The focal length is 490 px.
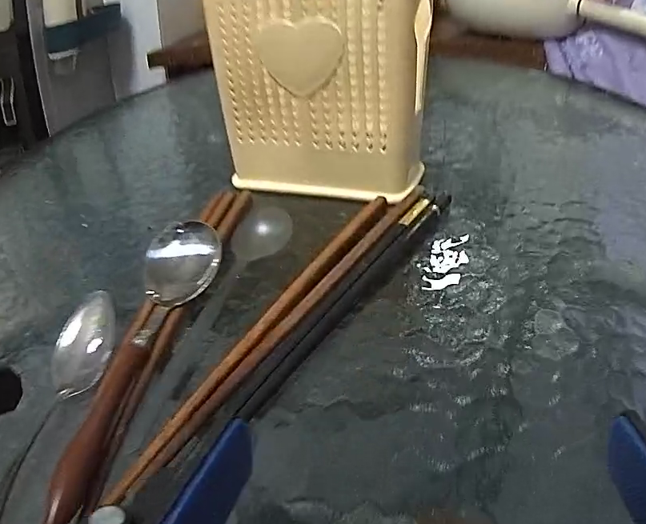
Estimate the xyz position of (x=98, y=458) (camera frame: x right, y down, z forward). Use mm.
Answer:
(-99, 80, 182)

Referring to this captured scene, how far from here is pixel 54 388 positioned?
0.220 meters

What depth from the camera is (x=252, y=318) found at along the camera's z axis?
246 millimetres

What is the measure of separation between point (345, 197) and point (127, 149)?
272 millimetres

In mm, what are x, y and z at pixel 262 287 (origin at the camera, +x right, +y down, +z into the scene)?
(-33, 14, 266)

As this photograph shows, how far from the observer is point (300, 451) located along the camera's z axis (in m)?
0.183

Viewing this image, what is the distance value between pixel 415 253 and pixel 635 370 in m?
0.138

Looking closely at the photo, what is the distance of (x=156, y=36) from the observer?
1.003 metres

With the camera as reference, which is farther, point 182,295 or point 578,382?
point 182,295

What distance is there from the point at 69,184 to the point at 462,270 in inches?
14.52

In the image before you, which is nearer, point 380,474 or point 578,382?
point 380,474

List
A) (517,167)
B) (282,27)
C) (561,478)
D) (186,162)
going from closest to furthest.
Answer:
(561,478) → (282,27) → (517,167) → (186,162)

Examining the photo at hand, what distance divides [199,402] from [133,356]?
44mm

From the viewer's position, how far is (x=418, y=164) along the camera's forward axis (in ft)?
1.116

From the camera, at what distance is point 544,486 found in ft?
0.510

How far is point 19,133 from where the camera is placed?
92.2 cm

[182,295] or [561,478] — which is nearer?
[561,478]

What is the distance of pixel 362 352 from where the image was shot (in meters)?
0.223

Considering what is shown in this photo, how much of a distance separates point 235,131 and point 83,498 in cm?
25.4

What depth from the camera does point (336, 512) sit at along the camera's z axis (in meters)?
0.161

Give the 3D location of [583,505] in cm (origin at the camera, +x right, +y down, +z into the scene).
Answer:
(9.1, 9.0, 14.5)

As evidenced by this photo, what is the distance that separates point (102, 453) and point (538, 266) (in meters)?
0.244

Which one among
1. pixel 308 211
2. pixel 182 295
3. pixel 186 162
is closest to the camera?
pixel 182 295
